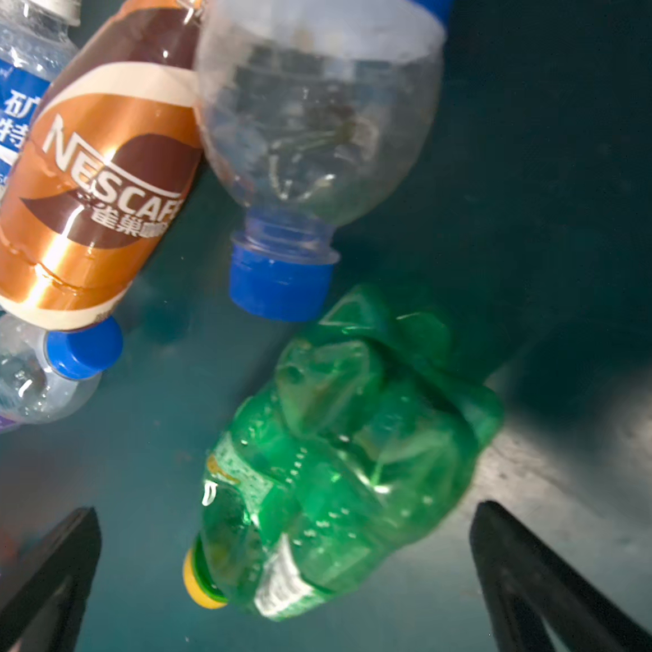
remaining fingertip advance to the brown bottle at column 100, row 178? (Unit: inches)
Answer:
~2.6in
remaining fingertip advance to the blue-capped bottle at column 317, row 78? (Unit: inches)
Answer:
~1.2in
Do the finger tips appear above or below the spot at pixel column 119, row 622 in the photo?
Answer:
above
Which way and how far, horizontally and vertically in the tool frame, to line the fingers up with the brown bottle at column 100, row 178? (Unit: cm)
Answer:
left: 5.4cm; up: 6.9cm
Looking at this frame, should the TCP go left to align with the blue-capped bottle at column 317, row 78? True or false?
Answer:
false
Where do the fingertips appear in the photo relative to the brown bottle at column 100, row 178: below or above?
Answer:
below
